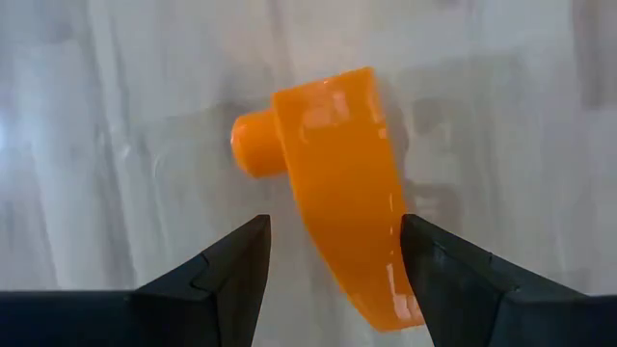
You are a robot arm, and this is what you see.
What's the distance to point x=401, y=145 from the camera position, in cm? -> Somewhere near 13.8 cm.
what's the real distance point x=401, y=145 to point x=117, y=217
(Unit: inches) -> Around 5.5 in.
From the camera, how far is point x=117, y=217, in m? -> Close to 0.151 m.
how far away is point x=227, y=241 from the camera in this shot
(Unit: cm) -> Looks like 8.1 cm.
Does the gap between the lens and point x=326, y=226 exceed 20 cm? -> No
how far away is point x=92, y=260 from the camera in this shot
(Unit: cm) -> I'd estimate 15.3 cm.
